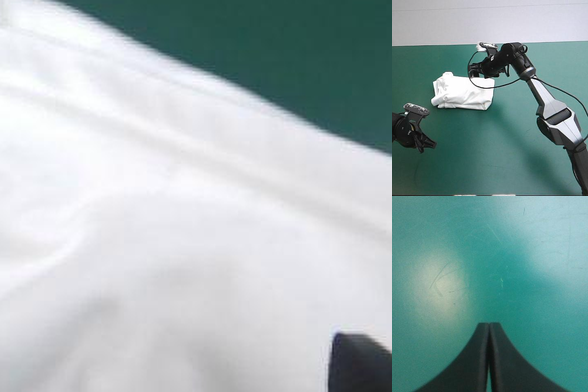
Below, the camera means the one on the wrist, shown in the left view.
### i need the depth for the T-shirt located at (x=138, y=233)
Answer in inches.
9.9

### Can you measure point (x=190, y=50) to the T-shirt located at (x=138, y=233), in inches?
2.7

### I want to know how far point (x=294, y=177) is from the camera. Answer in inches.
9.3

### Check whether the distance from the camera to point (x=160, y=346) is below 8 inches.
No

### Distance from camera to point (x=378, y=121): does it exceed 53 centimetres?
No

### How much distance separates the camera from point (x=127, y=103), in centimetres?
25.6

